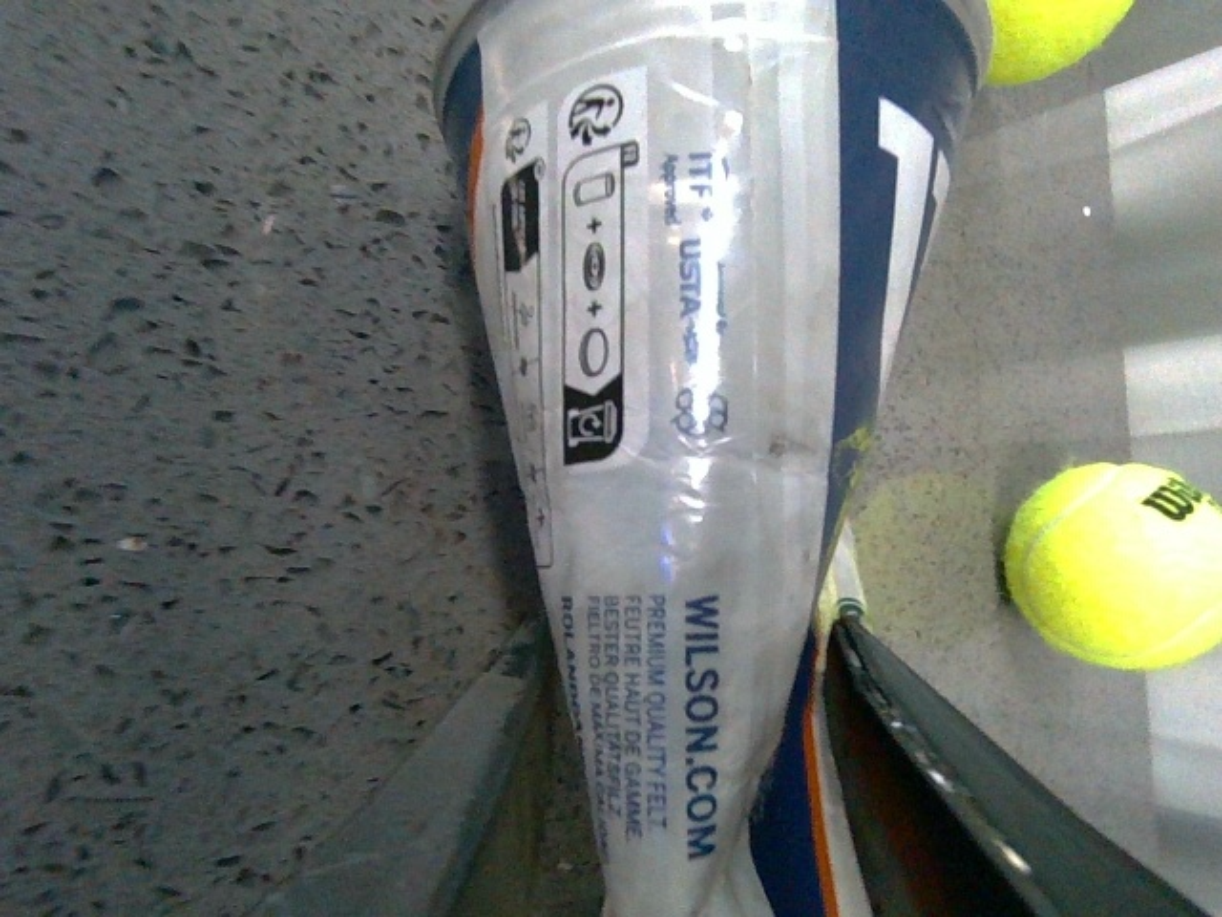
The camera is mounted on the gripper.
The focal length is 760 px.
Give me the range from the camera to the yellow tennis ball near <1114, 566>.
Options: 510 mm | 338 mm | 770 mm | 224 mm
224 mm
